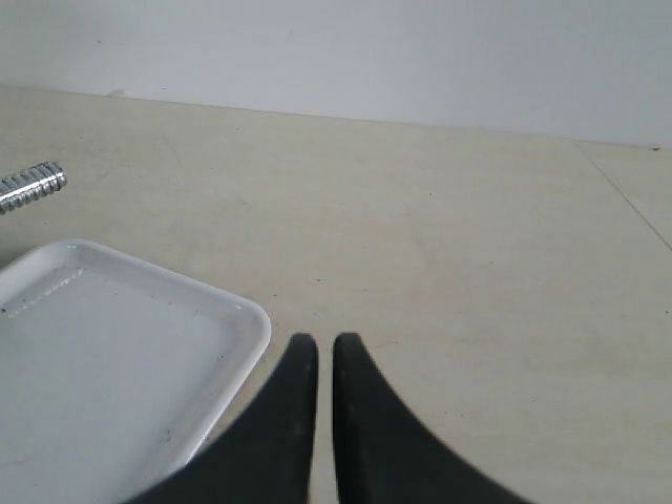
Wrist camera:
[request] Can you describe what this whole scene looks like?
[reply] A mostly bare, pale tan tabletop stretches out in front of a plain, light wall. A white tray with a raised rim sits at the lower left, with a shiny ridged metallic object behind it at the left edge. Two dark gripper fingers reach in from the bottom of the view.
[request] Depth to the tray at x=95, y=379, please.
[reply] approximately 0.299m
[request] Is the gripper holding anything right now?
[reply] No, nothing visible
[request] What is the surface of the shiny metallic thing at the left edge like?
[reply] It has a series of raised ridges running around it, like a coil or a screw thread.
